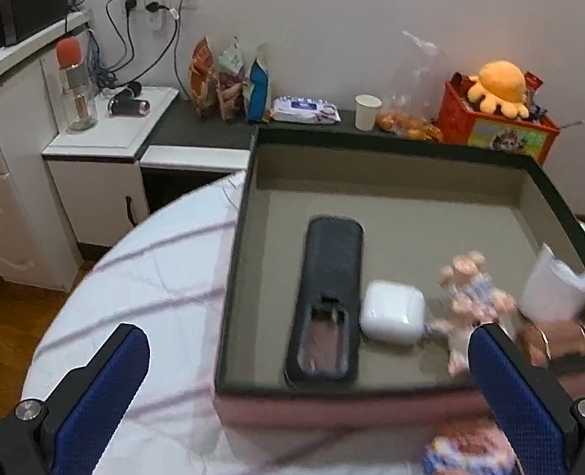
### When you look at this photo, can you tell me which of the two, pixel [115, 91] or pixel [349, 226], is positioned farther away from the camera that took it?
pixel [115, 91]

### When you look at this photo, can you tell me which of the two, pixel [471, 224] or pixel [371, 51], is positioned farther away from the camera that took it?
pixel [371, 51]

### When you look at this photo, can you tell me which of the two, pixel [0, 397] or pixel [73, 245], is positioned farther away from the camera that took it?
pixel [73, 245]

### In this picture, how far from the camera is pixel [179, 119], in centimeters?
106.0 centimetres

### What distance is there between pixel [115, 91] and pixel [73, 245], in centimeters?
52.0 centimetres

